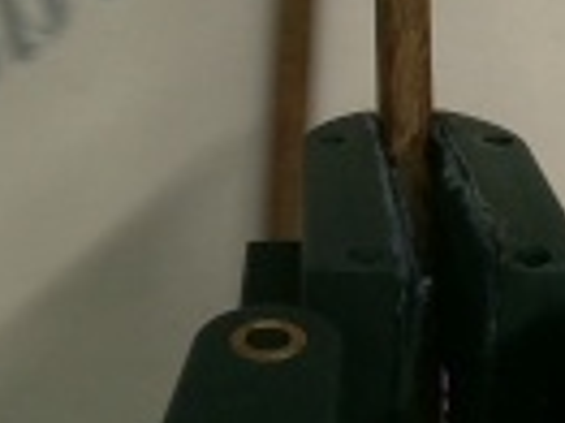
Question: Who is nearer to the camera, pixel (222, 217) or pixel (506, 183)?
Answer: pixel (506, 183)

Question: Okay, pixel (562, 304) versus pixel (312, 118): which one's closer to the camera?
Answer: pixel (562, 304)

Question: How far from the camera would you say pixel (329, 79) is, in inches? Just the number.
Answer: 5.9

Question: Let me know the depth of pixel (424, 217). (in inches) Just the number.
Answer: 3.6

Question: How far into the scene is pixel (247, 209), counting from the camera, in inches? Just the number.
Answer: 5.6

Question: In the actual world, pixel (562, 304) is how far from pixel (424, 217), in inches? Just the number.
Answer: 0.8

Question: dist pixel (506, 183) to pixel (222, 217), in inches? Just the number.
Answer: 2.4

